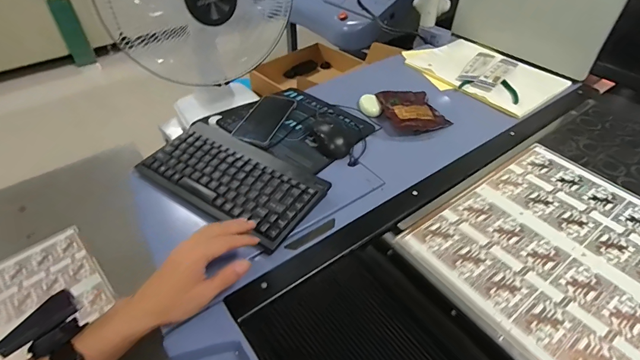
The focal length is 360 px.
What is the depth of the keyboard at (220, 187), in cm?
57.5
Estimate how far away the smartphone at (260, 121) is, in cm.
70.8
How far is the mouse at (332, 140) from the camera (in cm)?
65.9
